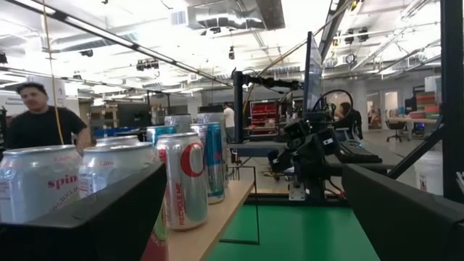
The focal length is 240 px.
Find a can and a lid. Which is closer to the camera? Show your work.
Can: pixel (179, 147), depth ~ 29.6 cm
Lid: pixel (46, 148), depth ~ 21.1 cm
Compare the depths: 21.1 < 29.6
Closer to the camera: lid
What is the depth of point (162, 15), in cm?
332.7
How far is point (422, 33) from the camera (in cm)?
401.6
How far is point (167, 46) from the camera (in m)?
4.403
